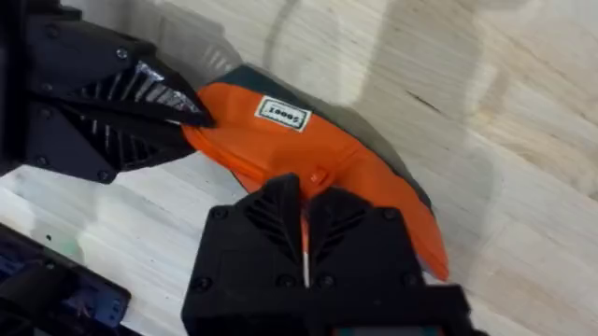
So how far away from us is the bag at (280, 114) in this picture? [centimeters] 23.7 cm
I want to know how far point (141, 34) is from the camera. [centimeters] 28.5 cm
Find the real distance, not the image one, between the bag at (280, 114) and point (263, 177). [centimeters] 5.1 cm
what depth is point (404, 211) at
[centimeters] 22.5 cm
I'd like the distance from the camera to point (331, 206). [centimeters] 18.1 cm
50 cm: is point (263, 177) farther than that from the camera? nope
